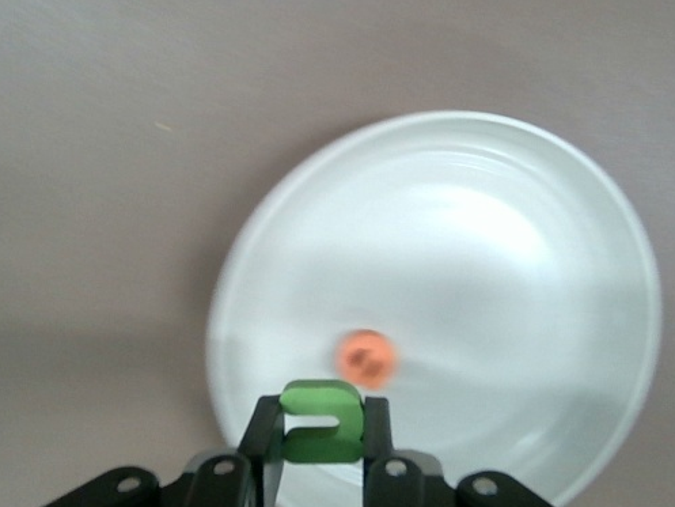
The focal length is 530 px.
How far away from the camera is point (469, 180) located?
0.226 m

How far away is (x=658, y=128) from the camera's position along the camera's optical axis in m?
0.244

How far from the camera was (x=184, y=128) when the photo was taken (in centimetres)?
21.9

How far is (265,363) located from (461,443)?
0.339 feet

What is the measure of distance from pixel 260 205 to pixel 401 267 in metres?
0.067

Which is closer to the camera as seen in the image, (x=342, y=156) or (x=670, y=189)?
(x=342, y=156)

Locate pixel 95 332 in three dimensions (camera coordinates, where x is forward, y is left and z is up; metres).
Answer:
(0.230, 0.103, -0.034)

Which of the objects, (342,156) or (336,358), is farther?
(336,358)

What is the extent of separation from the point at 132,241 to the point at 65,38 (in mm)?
84

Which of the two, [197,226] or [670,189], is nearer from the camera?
[197,226]

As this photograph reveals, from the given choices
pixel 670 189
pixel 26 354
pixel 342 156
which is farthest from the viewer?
pixel 670 189

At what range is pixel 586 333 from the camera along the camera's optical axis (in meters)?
0.244

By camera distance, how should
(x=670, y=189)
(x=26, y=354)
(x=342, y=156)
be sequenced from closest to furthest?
(x=342, y=156) → (x=26, y=354) → (x=670, y=189)

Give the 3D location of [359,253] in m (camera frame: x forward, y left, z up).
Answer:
(0.228, -0.010, 0.000)

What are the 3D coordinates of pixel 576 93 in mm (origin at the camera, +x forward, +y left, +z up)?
(236, -111, 74)

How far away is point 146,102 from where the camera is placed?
0.216m

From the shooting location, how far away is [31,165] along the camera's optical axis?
0.215 m

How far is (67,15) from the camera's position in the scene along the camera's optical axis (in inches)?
8.16

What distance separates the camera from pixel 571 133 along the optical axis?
239 mm

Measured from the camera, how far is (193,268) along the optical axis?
0.229m

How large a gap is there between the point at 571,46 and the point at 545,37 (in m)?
0.013

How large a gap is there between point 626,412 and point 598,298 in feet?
0.184

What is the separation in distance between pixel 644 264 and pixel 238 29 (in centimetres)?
20.4
